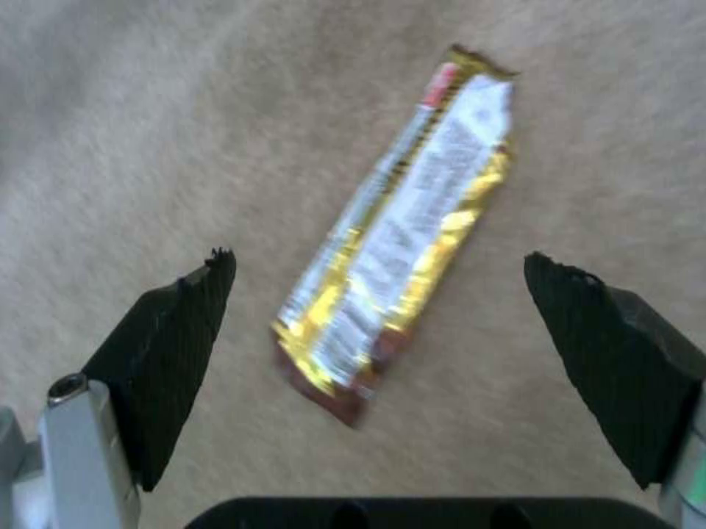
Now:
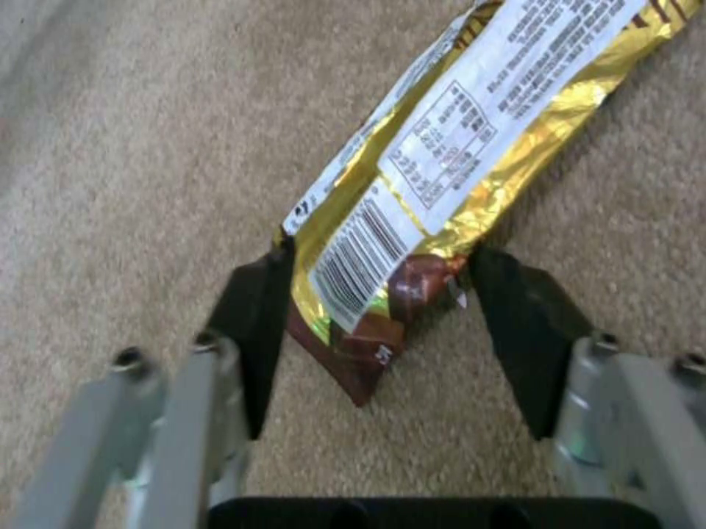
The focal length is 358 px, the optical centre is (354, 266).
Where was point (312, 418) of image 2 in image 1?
[257, 377]
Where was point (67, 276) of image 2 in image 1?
[68, 266]
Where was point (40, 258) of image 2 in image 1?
[41, 248]
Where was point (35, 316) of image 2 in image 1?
[40, 294]
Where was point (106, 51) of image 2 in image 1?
[96, 78]
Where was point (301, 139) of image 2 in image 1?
[257, 191]
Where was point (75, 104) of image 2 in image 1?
[68, 119]
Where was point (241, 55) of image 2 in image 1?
[215, 114]
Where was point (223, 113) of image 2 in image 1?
[200, 158]
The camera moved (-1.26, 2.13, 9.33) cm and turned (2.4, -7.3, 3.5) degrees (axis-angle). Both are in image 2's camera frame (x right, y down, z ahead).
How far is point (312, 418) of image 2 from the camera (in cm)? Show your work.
Match in image 1: (257, 377)
Lens distortion: small, but non-square pixels can throw off triangulation
Depth: about 14.5 cm
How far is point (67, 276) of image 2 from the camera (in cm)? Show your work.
Match in image 1: (68, 266)
Lens distortion: small
Without the rotation = (68, 266) rotated by (-2.4, 7.3, -3.5) degrees = (137, 295)
Shift in x = 137 - 67 = 70 px
Pixels from centre = 137 - 354 = -217 px
Depth = (focal length * move right - pixels from centre * move ahead) / shift = (358 * (-1.26) - (-217) * 9.33) / 70 = (-451.08 - (-2024.61)) / 70 = 1573.53 / 70 = 22.5 cm
